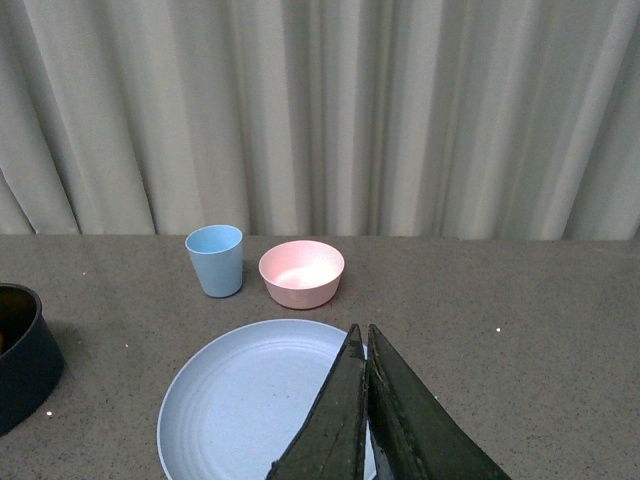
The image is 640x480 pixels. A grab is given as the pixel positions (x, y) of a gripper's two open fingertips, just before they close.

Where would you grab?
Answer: [[186, 274], [251, 262]]

